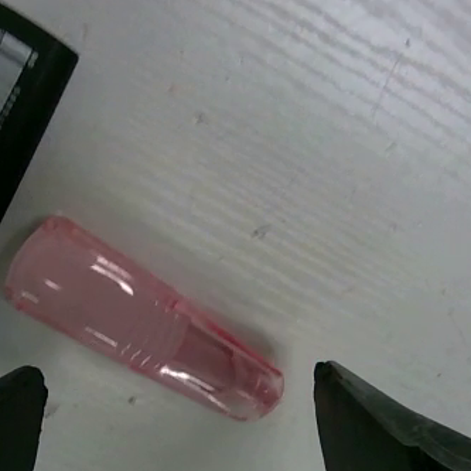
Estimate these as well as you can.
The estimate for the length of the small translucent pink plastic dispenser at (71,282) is 84 millimeters.
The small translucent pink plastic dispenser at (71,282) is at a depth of 146 millimeters.
